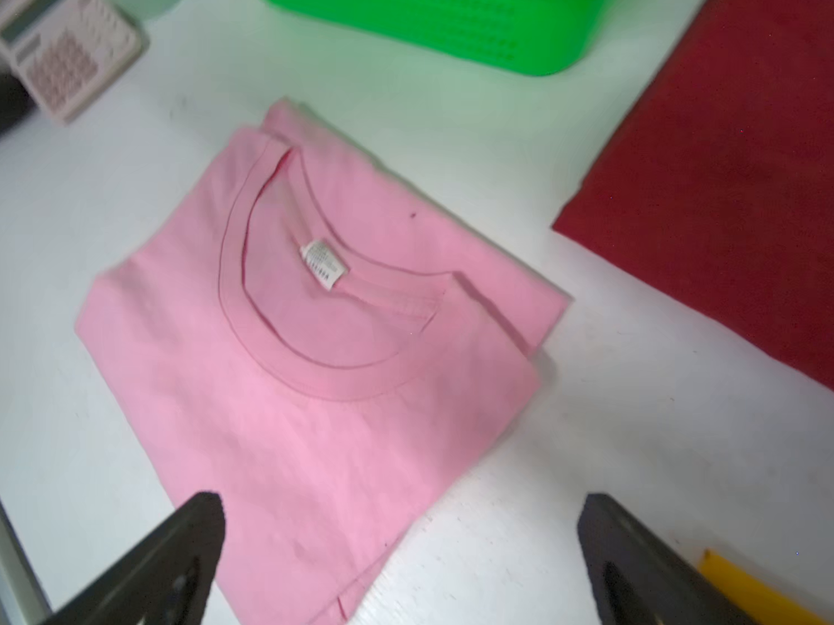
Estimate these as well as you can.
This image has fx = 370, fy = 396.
The straight-line distance between the gripper tips and the pink tee near 317,402 is 128 mm.
The approach depth from the fingertips to the bright green perforated plastic basket near 506,17 is about 211 mm.
Taken left-right from the claw, the bright green perforated plastic basket near 506,17 is located 67 mm to the right.
In the wrist camera image, pointing straight at the bright green perforated plastic basket near 506,17 requires the gripper to move up.
